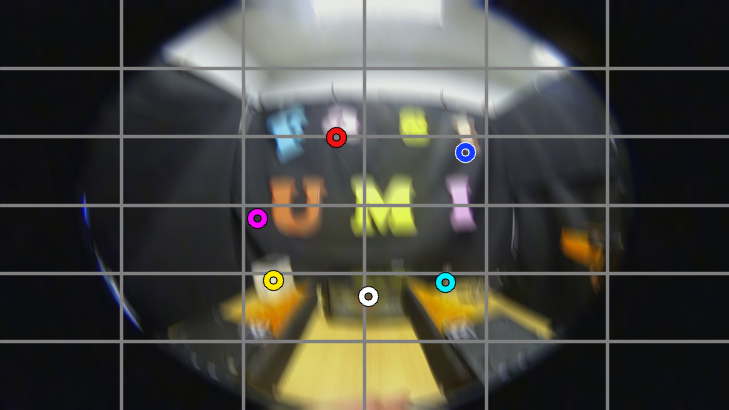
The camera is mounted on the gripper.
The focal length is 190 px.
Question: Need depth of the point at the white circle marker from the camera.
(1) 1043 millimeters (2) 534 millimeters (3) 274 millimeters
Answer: 2

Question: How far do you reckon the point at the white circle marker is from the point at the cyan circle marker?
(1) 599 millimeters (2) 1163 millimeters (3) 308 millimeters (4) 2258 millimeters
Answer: 3

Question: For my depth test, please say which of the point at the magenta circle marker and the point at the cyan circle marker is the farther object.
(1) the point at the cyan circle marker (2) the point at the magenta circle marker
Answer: 2

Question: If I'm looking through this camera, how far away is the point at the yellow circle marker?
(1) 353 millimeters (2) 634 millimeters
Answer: 2

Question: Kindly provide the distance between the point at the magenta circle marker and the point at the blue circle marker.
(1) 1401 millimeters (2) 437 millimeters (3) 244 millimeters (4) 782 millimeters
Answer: 1

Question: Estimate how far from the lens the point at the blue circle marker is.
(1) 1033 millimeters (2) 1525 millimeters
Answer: 1

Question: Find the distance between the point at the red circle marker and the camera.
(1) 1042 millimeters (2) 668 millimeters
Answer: 1

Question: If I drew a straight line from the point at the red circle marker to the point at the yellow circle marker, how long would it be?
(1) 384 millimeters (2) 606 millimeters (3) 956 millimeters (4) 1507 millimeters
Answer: 3

